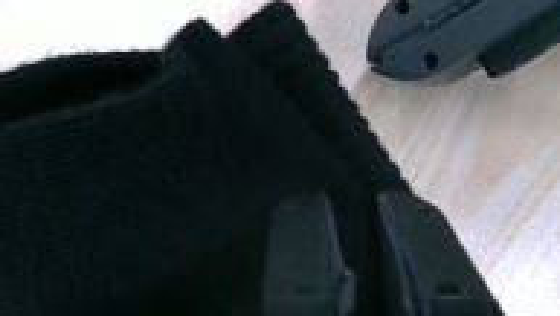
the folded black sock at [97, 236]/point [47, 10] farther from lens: point [47, 10]
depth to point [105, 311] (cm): 9
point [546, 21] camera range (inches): 5
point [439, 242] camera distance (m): 0.09
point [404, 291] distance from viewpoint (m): 0.08
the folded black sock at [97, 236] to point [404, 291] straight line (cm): 4
